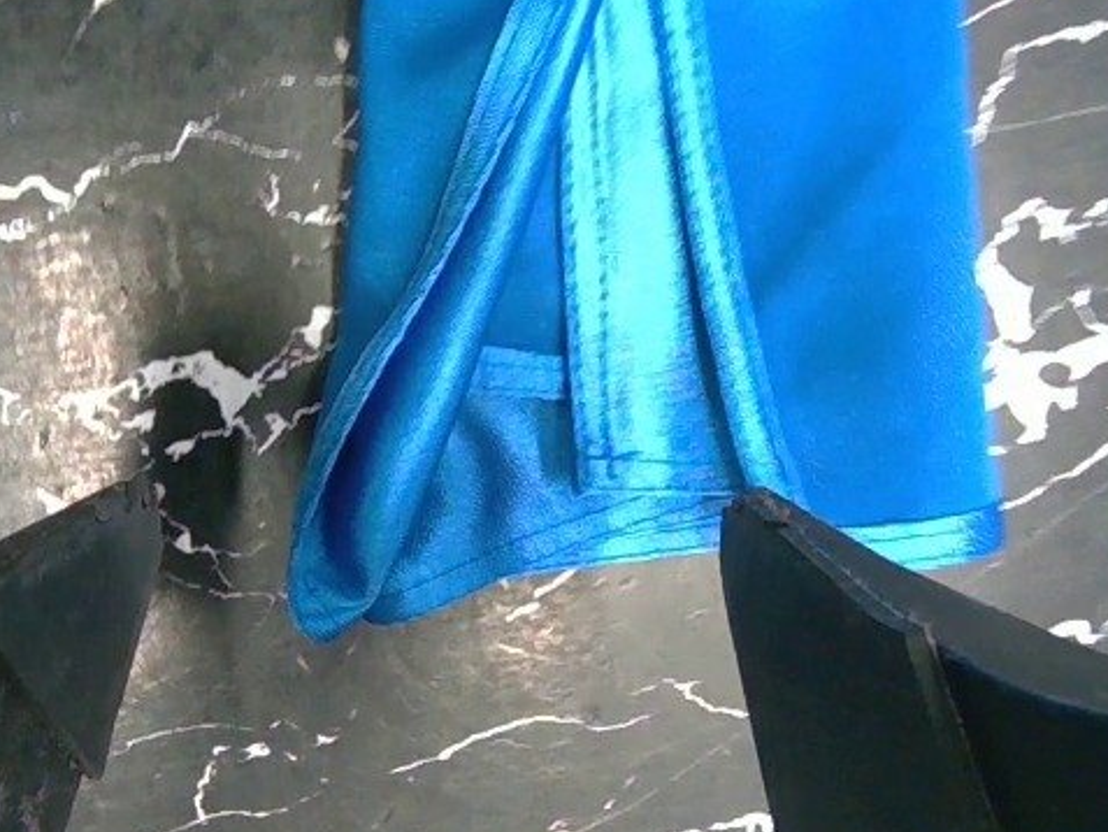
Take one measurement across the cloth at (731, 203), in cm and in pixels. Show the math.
Real span ≈ 12.0 cm
Endpoints: (348, 229), (971, 188)
Span in the image = √((971 − 348)² + (229 − 188)²) = 624 px
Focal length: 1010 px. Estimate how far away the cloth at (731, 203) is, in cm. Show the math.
Distance from the camera = focal length × real span / span in the image = 1010 × 12.0 / 624 = 19.4 cm
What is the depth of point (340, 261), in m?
0.191
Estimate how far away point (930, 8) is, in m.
0.195
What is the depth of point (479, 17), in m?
0.177
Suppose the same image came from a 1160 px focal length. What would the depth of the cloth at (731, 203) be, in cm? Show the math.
Distance from the camera = focal length × real span / span in the image = 1160 × 12.0 / 624 = 22.3 cm
